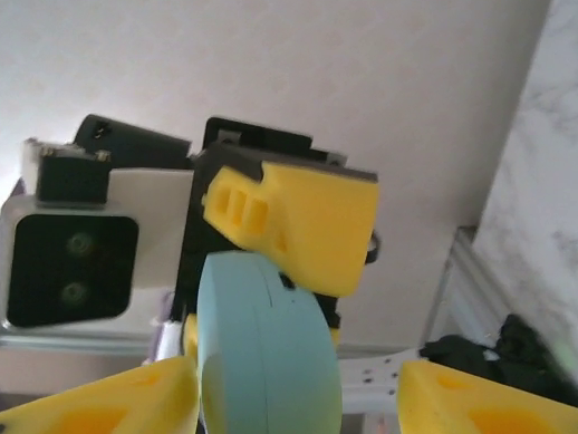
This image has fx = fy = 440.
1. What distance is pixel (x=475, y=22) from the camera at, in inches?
24.0 inches.
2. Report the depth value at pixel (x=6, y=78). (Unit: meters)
0.608 meters.
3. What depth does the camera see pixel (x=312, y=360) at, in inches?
3.4 inches.
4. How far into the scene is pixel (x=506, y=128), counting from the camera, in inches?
26.9 inches.
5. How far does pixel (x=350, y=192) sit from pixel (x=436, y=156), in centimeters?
64.1 centimeters.
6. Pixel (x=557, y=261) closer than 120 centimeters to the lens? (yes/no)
Yes.
